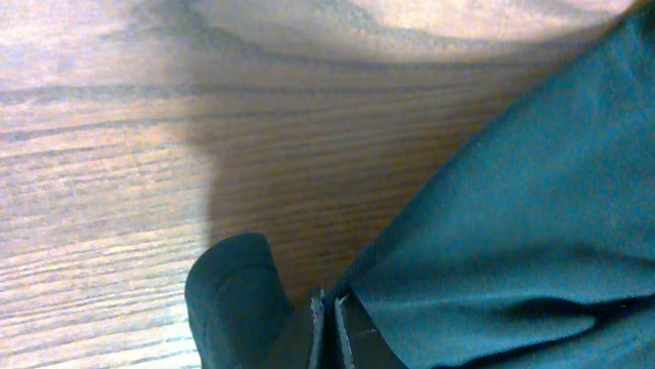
Pixel (93, 343) — depth?
Answer: approximately 0.183m
Of pixel (361, 344) and pixel (351, 222), which is a longer way from the camera?
Answer: pixel (351, 222)
Taking depth into account, what's the distance between pixel (207, 133) and pixel (93, 343)?
Answer: approximately 0.133m
Tell me the distance from the viewpoint to pixel (376, 193).
Answer: approximately 0.198m
How far from the camera would you say pixel (165, 187) is?
Answer: approximately 0.183m
What's the range from the camera to pixel (124, 72)?
Answer: approximately 0.176m
